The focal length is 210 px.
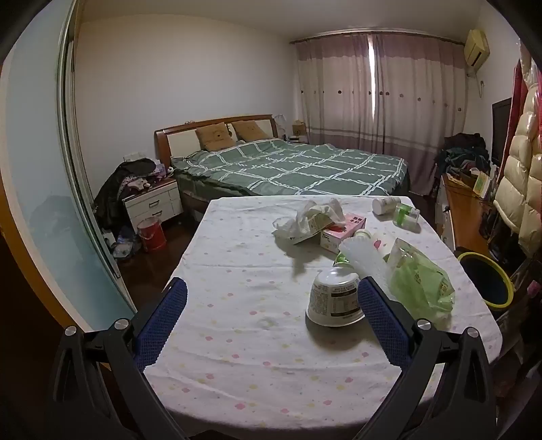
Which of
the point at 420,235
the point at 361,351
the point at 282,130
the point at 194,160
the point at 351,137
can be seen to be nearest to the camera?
the point at 361,351

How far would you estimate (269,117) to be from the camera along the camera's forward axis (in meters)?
3.110

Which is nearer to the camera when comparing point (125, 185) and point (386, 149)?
point (125, 185)

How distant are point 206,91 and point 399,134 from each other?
9.202ft

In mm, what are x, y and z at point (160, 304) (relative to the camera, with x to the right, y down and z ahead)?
(-49, 36, 80)

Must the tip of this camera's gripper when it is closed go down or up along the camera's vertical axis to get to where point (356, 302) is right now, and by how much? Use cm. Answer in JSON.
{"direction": "down", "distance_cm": 6.8}

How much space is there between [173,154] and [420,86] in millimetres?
3486

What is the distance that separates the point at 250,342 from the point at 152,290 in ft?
4.565

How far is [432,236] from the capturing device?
42.4 centimetres

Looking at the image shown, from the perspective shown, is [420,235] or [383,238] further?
[420,235]

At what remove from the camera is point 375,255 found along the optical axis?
0.281m

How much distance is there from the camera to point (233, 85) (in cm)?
249.1

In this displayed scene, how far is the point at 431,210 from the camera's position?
6.911 feet

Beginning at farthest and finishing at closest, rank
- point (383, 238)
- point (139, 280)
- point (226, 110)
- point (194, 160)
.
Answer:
point (226, 110) → point (194, 160) → point (139, 280) → point (383, 238)

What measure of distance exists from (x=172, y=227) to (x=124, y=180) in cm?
73.8

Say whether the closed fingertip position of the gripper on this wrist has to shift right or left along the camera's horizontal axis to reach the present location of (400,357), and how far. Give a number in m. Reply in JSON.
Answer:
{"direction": "right", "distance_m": 0.049}

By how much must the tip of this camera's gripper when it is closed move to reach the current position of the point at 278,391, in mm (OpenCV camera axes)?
(12, 163, 54)

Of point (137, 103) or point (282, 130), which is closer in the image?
point (137, 103)

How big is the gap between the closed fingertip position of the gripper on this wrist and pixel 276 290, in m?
0.222

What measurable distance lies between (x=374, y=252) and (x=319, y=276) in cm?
9.5

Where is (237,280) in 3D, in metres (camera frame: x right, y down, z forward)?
(-0.057, 0.103, 0.364)

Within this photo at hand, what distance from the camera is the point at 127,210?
1.624 m

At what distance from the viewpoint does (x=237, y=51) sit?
2291 mm

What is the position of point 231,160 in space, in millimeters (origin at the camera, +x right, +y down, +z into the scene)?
(-401, -670, 2139)

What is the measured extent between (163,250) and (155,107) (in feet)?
5.327

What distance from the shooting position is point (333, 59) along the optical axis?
2.564 meters

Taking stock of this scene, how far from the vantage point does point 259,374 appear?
20.8cm
